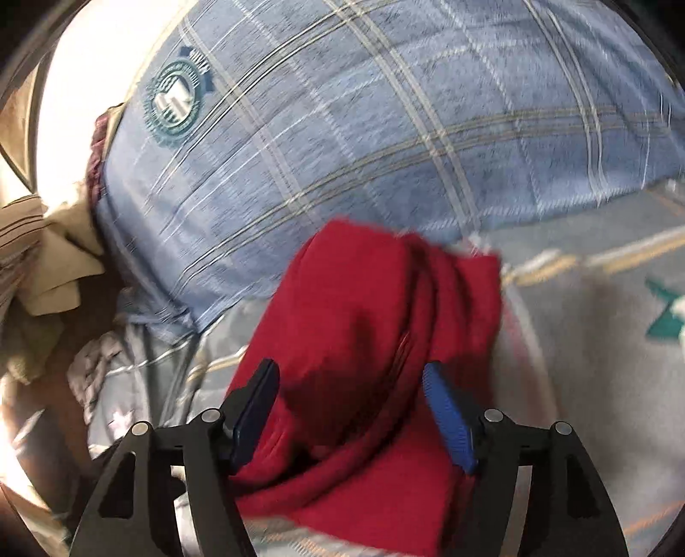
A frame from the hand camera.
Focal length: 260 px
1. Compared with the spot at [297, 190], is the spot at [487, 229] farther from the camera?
No
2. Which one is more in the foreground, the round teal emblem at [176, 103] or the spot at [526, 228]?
The spot at [526, 228]
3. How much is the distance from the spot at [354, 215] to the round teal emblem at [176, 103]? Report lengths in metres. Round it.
Approx. 0.31 m
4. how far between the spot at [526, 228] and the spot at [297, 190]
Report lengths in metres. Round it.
Approx. 0.24 m
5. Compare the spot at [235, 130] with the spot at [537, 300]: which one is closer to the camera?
The spot at [537, 300]
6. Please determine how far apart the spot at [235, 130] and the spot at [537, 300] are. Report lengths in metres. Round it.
Approx. 0.35 m
